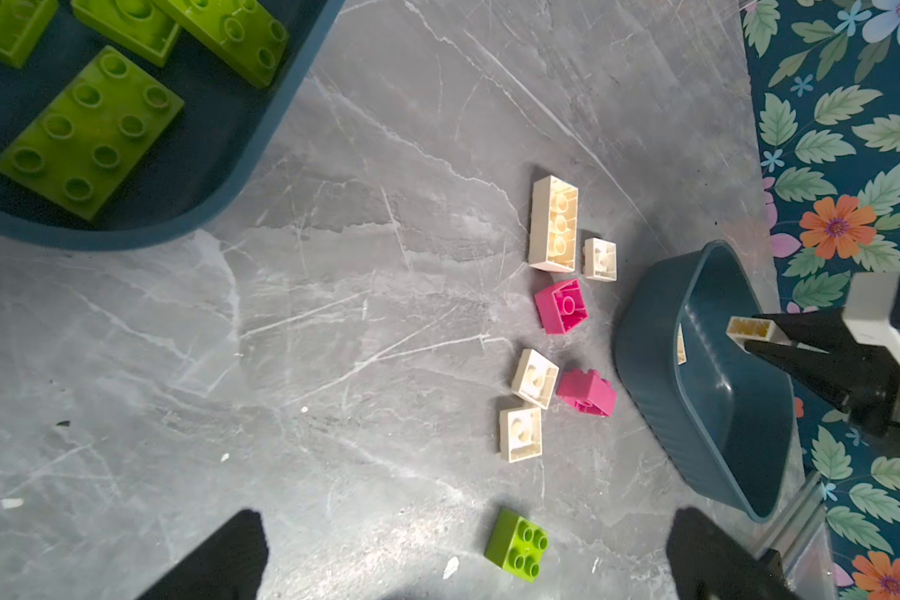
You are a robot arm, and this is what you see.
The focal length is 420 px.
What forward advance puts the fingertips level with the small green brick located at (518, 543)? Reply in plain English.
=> 0.115 m ahead.
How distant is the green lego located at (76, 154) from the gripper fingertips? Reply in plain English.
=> Around 0.200 m to the green lego located at (76, 154).
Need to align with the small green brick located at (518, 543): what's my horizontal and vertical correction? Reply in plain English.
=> The move is 0.031 m right and 0.172 m down.
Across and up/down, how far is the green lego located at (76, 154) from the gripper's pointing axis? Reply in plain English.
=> The alignment correction needed for the green lego located at (76, 154) in the tool frame is 0.155 m left and 0.061 m up.
